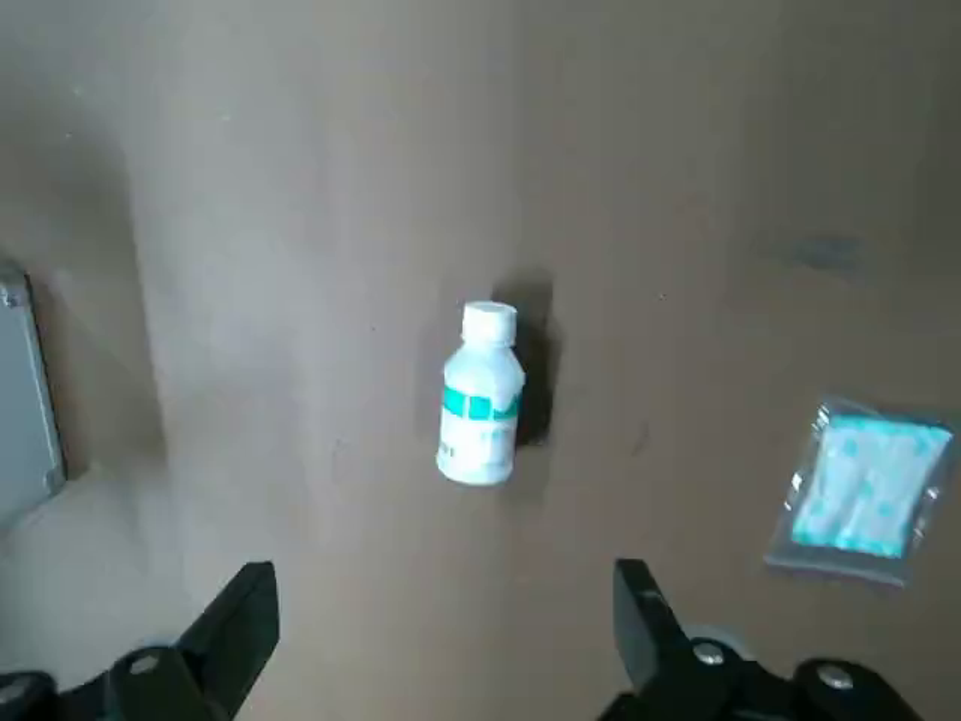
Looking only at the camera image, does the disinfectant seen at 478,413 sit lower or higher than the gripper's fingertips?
In the camera image, the disinfectant seen at 478,413 appears higher than the gripper's fingertips.

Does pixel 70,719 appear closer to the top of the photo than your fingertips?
No.

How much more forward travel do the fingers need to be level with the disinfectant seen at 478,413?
Around 0.166 meters forward.

